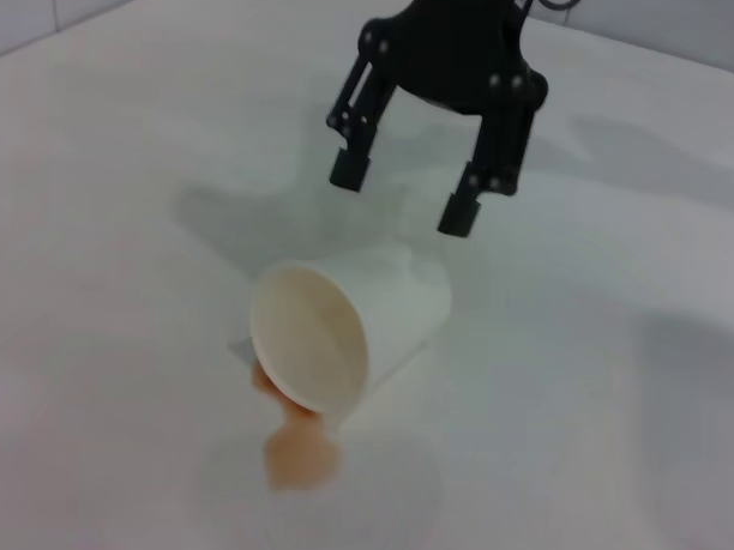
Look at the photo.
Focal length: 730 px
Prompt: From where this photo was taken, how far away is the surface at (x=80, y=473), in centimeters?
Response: 29.5

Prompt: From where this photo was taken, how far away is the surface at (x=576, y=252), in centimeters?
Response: 48.6

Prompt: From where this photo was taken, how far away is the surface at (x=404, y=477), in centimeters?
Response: 31.9

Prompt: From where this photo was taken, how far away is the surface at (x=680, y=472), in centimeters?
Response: 35.0

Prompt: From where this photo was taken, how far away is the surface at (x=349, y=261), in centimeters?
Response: 32.9

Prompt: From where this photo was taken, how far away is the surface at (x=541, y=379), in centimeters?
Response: 38.4

